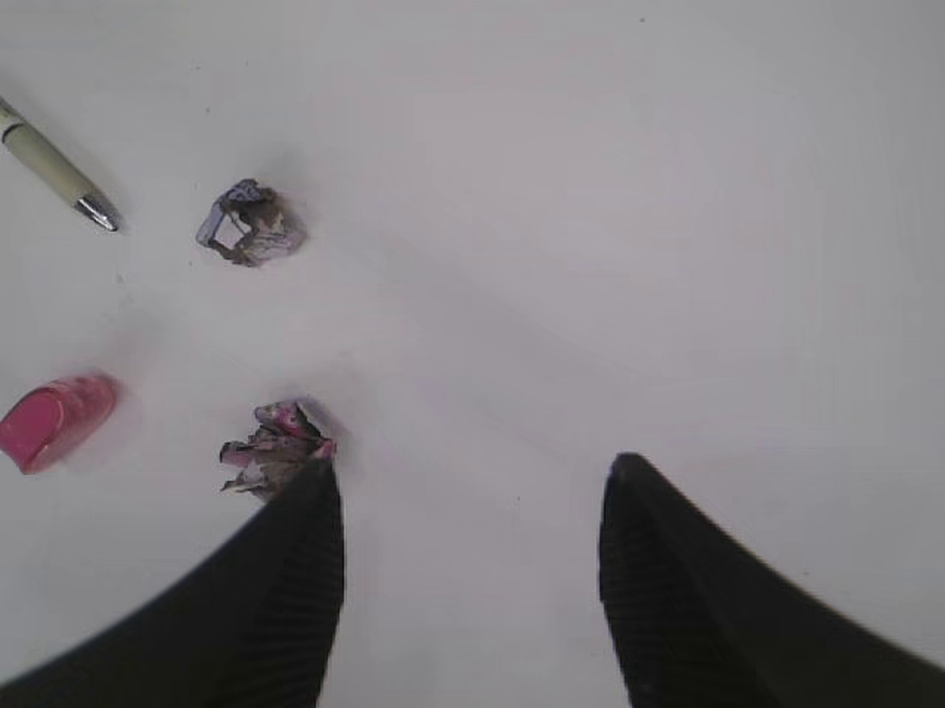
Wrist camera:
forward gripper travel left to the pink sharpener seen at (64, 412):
130 mm
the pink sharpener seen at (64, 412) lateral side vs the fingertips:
left
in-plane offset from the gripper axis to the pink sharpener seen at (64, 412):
143 mm to the left, then 63 mm down
